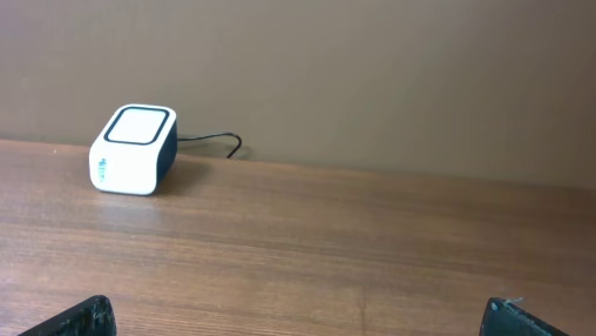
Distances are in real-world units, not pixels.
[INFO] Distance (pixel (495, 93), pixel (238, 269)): 47.9 cm
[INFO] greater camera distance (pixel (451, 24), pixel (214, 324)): pixel (451, 24)
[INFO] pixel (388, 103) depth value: 60.8 cm
